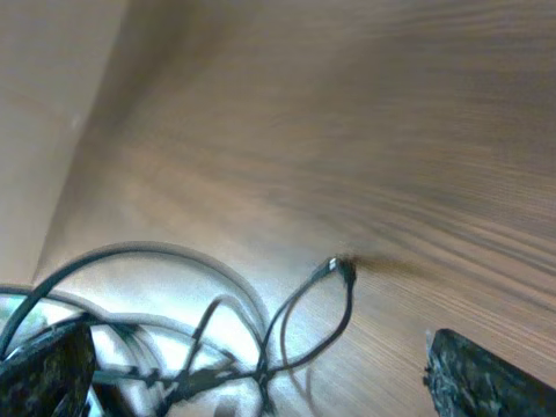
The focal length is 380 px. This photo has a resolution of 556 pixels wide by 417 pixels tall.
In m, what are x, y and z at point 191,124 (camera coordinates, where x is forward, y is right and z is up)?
(0.511, -0.119, 0.115)

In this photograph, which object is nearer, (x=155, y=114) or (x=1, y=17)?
(x=155, y=114)

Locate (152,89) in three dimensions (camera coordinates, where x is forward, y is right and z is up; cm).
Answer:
(62.5, -21.2, 20.0)

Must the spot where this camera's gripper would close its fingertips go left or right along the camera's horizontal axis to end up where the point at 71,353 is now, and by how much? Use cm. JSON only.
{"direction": "left", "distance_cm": 4.3}

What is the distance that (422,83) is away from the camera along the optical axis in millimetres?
294

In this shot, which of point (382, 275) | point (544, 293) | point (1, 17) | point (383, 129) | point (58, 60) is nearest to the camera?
point (544, 293)

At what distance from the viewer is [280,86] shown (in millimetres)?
406

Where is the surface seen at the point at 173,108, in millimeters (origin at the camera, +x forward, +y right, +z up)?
(558, -158, 151)

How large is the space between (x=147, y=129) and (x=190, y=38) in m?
0.156

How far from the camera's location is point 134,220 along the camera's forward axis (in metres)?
0.561

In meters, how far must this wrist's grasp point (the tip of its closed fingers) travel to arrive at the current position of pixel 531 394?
0.055

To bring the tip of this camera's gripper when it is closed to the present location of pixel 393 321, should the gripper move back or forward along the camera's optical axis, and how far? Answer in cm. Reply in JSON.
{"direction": "forward", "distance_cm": 17.2}

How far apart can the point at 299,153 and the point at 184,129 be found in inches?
8.86

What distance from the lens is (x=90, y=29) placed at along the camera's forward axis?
0.791 m

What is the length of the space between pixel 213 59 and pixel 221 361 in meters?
0.386

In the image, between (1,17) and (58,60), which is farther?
(58,60)

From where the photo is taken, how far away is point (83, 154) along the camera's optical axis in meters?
0.783

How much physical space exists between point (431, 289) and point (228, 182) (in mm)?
249

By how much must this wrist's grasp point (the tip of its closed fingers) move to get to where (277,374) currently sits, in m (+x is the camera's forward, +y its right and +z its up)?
(0.229, 0.003, -0.108)

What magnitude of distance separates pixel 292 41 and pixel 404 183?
0.221m

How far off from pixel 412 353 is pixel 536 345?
2.80 inches

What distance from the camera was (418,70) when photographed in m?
0.299

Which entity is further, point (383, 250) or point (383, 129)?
point (383, 129)

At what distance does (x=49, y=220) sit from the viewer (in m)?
0.826

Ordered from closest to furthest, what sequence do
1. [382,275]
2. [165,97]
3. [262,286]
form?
[382,275] → [262,286] → [165,97]

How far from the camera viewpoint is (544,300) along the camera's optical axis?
0.214 metres

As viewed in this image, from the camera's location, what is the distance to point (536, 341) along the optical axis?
0.212m
